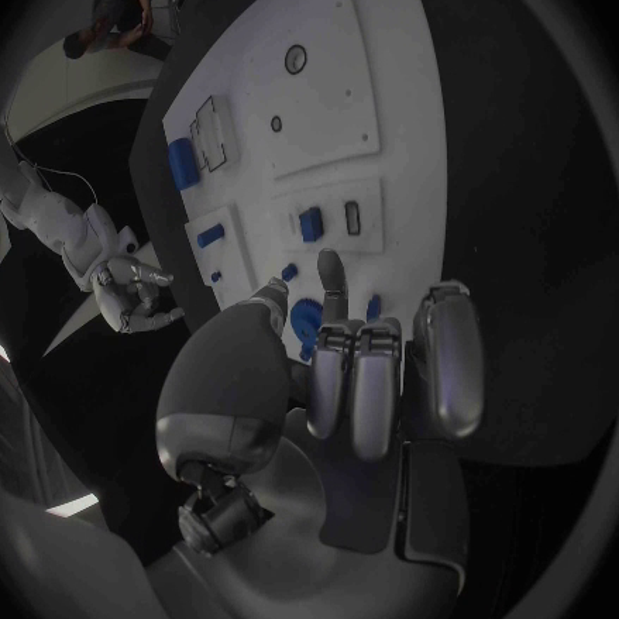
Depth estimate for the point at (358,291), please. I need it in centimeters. About 19.9 centimeters
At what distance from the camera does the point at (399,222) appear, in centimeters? About 14.5 centimeters
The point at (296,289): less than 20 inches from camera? Yes
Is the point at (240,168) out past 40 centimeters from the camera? No
